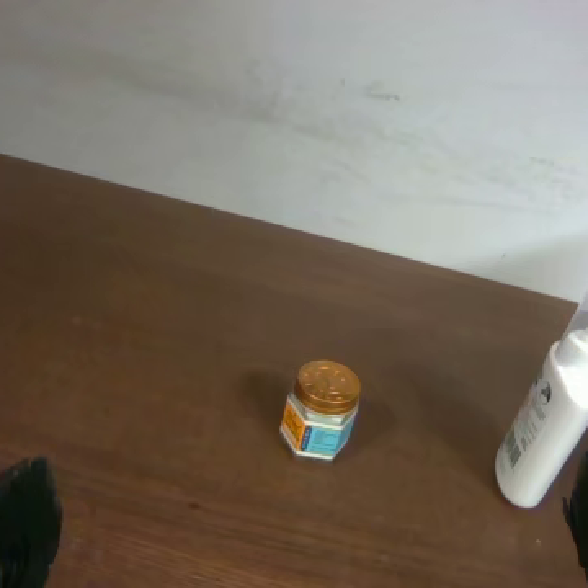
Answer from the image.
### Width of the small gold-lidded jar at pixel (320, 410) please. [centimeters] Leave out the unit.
4.2

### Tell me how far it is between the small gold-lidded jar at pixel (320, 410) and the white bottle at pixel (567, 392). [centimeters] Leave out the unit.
13.8

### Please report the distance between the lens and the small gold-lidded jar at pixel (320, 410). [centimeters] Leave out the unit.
31.1

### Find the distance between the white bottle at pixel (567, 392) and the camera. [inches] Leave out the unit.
11.4

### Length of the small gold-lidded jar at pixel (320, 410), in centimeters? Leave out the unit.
6.2

